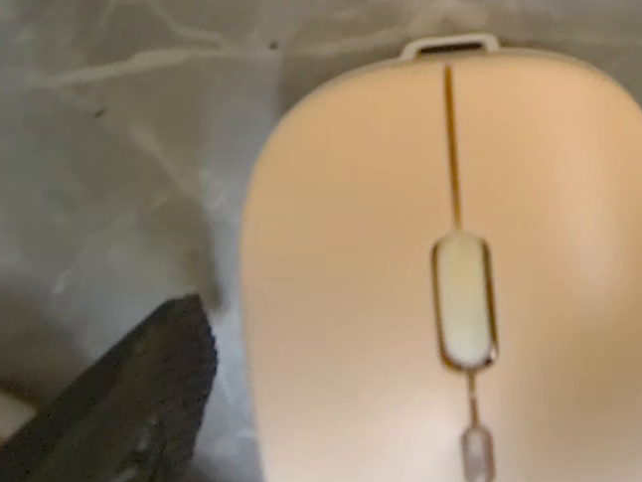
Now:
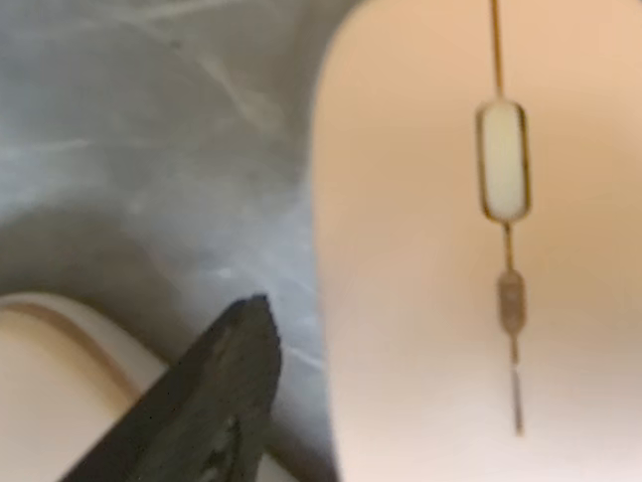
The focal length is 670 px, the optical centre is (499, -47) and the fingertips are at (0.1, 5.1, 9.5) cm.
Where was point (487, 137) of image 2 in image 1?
[444, 274]
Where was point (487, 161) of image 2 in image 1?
[444, 302]
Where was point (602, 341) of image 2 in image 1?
out of view
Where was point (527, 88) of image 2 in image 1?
[489, 219]
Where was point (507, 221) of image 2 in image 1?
[470, 369]
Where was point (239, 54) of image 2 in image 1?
[174, 124]
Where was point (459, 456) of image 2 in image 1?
out of view
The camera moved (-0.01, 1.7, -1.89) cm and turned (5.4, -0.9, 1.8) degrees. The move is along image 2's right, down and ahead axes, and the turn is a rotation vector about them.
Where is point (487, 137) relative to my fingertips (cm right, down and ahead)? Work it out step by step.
Match in image 1: (444, 274)
Lens distortion: small
Without the rotation = (444, 274) rotated by (-5.4, 0.9, -1.8) degrees = (464, 357)
Disparity in y = 357 - 137 = 220 px
Pixels from centre = 357 - (-47) = 404 px
Depth = (focal length * move down - pixels from centre * move ahead) / disparity = (670 * 1.7 - 404 * (-1.89)) / 220 = (1139 - (-763.56)) / 220 = 1902.56 / 220 = 8.6 cm
Right of the camera: about -0.2 cm
Down from the camera: about 2.2 cm
Offset = (right, down, depth) - fingertips = (-0.2, 2.2, 8.6) - (0.1, 5.1, 9.5) = (-0.3, -2.9, -0.9) cm
Between the fingers? no
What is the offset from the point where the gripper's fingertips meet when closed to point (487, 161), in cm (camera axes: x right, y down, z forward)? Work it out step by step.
Match in image 1: (444, 302)
Lens distortion: small
Without the rotation = (444, 302) rotated by (-5.4, 0.9, -1.8) degrees = (464, 388)
Disparity in y = 388 - 161 = 227 px
Pixels from centre = 388 - (-47) = 435 px
Depth = (focal length * move down - pixels from centre * move ahead) / disparity = (670 * 1.7 - 435 * (-1.89)) / 227 = (1139 - (-822.15)) / 227 = 1961.15 / 227 = 8.6 cm
Right of the camera: about -0.2 cm
Down from the camera: about 2.5 cm
Offset = (right, down, depth) - fingertips = (-0.2, 2.5, 8.6) - (0.1, 5.1, 9.5) = (-0.3, -2.6, -0.9) cm
Between the fingers? no
